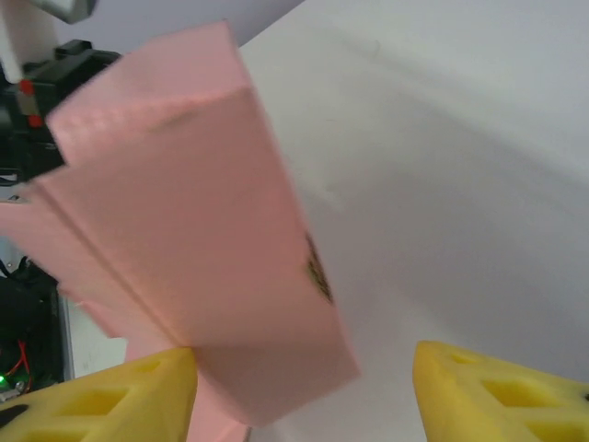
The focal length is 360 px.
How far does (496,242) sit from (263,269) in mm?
236

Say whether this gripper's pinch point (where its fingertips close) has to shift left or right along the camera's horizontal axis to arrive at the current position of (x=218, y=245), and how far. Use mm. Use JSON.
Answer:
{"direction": "left", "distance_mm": 18}

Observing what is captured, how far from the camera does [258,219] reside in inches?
3.14

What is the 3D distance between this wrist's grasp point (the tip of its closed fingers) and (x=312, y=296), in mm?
16

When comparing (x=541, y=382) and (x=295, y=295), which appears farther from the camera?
(x=295, y=295)

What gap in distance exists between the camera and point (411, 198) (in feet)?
1.017

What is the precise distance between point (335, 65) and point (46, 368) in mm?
469

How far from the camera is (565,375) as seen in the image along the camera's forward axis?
0.208 m

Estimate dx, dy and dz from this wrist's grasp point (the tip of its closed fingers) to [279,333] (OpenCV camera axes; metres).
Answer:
(-0.006, -0.005, 0.003)

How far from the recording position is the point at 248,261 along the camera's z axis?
0.084m

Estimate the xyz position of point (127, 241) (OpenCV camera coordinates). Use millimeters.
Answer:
(-35, 4, 73)

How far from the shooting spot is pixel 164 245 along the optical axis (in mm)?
76

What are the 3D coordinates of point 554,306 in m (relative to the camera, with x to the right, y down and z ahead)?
(0.166, 0.055, 0.228)

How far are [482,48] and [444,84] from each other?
0.059 m

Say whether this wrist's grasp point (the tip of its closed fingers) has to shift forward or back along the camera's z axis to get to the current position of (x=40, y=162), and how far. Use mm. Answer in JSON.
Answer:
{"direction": "forward", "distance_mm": 56}

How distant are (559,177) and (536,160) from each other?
0.022 m

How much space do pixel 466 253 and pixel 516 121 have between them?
0.452ft

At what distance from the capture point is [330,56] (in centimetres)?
47.0

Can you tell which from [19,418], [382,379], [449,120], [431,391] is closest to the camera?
[19,418]

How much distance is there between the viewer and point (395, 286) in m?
0.275

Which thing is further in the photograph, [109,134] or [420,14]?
[420,14]

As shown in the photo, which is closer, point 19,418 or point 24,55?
point 19,418

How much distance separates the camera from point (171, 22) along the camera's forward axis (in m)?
0.532

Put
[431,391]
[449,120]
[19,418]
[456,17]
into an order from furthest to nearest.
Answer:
1. [456,17]
2. [449,120]
3. [431,391]
4. [19,418]

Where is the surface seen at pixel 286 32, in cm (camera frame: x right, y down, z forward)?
(-1.5, -28.8, 54.7)

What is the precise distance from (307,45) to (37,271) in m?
0.464

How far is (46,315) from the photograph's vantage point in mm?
401
